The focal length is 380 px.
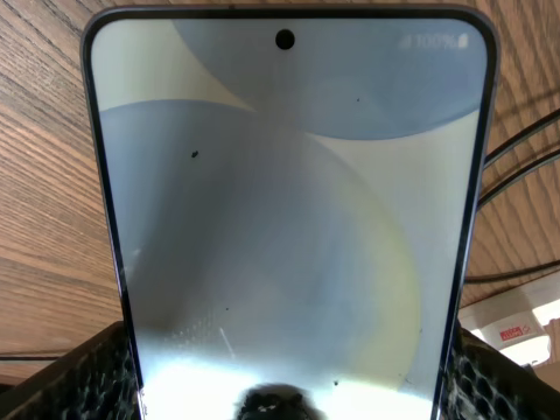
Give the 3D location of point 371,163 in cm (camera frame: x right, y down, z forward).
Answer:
(1.7, -0.9, 7.0)

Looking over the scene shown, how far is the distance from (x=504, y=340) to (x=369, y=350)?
0.302 metres

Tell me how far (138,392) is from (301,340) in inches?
1.68

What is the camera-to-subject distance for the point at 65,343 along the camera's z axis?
0.993ft

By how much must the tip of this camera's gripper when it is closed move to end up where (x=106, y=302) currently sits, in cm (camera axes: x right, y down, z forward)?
(-12.1, 3.0, 16.8)

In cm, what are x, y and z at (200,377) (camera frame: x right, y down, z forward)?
(-1.9, 4.0, 9.1)

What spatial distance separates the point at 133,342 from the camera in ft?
0.292

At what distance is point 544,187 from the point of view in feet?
0.759

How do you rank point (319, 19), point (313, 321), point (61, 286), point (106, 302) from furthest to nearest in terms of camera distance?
point (106, 302) > point (61, 286) > point (313, 321) > point (319, 19)

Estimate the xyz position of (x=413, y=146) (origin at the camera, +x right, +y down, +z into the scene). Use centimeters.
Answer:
(2.4, -1.2, 6.7)

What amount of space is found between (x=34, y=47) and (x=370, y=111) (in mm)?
125

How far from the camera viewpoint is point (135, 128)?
71 mm

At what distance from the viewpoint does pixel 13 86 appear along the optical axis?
14.1cm

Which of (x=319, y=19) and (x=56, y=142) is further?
(x=56, y=142)

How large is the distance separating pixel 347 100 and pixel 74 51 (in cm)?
11.4

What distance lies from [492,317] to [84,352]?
14.13 inches

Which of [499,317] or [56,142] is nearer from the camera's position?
[56,142]

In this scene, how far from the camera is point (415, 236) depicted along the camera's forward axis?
7.4 cm

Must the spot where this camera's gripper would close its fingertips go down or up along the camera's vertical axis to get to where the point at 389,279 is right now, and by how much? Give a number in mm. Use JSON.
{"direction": "up", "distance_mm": 19}

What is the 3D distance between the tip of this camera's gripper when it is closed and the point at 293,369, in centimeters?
0.7

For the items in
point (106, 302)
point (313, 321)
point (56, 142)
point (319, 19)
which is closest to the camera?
point (319, 19)

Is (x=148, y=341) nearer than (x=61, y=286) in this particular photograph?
Yes

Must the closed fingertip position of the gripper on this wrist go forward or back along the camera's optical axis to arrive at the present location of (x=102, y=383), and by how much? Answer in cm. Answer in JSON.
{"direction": "back", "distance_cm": 1.8}

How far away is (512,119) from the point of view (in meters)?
0.184

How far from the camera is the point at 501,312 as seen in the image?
1.106ft

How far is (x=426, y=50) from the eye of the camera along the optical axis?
0.201ft

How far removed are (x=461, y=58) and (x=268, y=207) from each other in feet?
0.140
